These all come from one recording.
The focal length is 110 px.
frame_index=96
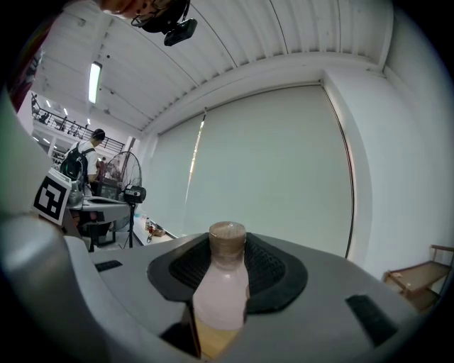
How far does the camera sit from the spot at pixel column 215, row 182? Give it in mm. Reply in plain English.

It's 1224 millimeters away.

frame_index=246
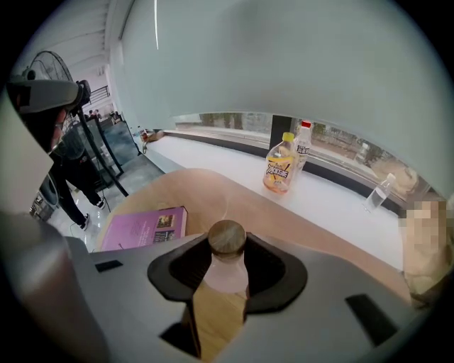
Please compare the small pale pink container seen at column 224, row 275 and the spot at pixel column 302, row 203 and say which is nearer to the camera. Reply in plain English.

Closer: the small pale pink container seen at column 224, row 275

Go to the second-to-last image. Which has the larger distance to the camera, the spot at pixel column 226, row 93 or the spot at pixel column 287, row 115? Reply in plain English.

That would be the spot at pixel column 226, row 93.

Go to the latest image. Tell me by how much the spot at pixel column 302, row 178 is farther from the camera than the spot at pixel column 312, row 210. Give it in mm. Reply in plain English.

The gap is 121 millimeters.

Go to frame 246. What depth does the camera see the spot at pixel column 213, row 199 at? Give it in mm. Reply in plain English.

The depth is 292 millimeters.

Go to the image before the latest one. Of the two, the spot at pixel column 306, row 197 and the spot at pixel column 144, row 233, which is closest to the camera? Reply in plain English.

The spot at pixel column 306, row 197 sits closer.

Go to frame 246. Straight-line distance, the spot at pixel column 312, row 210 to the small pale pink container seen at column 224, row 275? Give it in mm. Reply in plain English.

331 millimeters or so.

